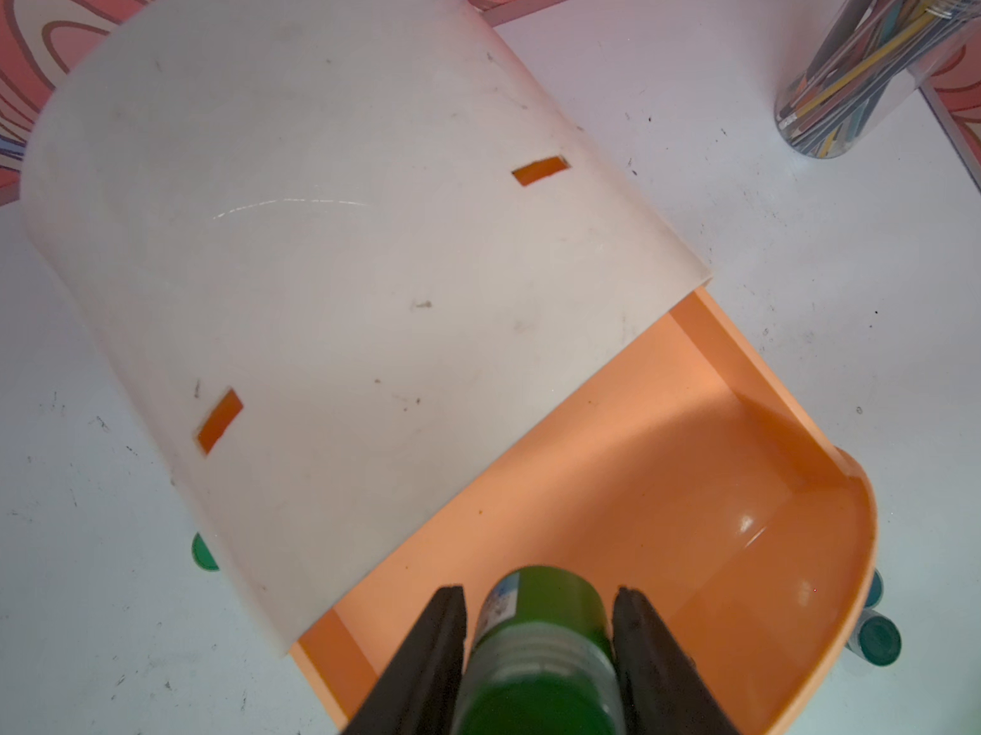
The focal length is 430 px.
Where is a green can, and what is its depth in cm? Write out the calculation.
Location: (540, 703)
Edge pixels: (468, 662), (612, 662)
Span in pixels = 612 - 468 = 144 px
Real span ≈ 2.5 cm
Depth = focal length * real span / span in pixels = 430 * 2.5 / 144 = 7.5 cm
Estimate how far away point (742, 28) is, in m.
0.424
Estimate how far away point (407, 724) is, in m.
0.063
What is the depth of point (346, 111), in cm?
12.2
